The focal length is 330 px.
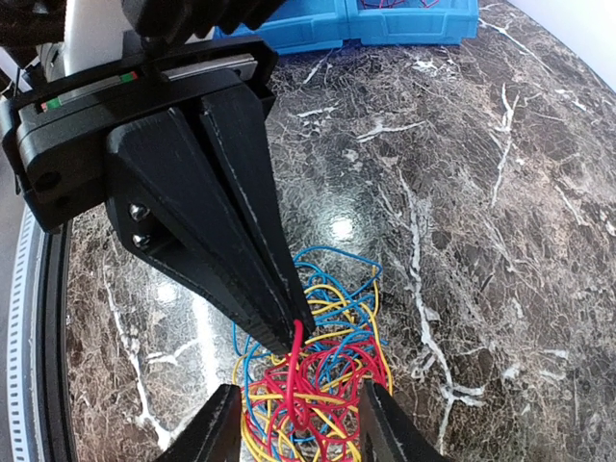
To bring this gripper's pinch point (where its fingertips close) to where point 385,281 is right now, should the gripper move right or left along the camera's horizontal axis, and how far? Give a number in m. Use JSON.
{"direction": "right", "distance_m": 0.063}

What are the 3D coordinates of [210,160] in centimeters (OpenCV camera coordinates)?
(-2.7, -2.2, 9.7)

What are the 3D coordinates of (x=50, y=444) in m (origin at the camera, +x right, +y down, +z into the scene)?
(-0.252, 0.216, 0.220)

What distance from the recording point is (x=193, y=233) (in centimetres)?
8.2

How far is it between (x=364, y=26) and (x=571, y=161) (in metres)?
0.264

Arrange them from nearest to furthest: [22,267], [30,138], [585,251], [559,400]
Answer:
[30,138] → [559,400] → [585,251] → [22,267]

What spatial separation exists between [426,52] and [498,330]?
319 mm

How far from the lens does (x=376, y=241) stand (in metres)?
0.250

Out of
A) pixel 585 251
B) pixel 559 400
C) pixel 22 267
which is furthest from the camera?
pixel 22 267

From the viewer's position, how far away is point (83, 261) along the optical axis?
309 millimetres

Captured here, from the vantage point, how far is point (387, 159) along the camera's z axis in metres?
0.281

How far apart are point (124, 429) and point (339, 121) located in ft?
1.142

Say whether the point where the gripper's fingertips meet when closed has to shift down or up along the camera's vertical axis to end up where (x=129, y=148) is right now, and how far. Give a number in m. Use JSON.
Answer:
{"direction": "up", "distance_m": 0.073}

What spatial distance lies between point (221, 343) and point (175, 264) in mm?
148

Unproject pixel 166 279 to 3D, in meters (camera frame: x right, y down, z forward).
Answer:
(-0.118, 0.042, 0.275)

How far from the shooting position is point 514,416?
0.169 m

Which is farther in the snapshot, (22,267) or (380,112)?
(22,267)

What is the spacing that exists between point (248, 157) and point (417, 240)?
185mm

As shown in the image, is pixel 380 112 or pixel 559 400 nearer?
pixel 559 400

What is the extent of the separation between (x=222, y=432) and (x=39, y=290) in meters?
0.375

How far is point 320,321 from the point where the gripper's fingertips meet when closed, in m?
0.132

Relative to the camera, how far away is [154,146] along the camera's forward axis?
7.7 centimetres

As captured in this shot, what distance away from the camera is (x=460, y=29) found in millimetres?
301

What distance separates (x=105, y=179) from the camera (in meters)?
0.090

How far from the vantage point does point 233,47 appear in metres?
0.107

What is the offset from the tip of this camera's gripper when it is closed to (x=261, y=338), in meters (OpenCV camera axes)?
(-0.012, -0.019, 0.006)
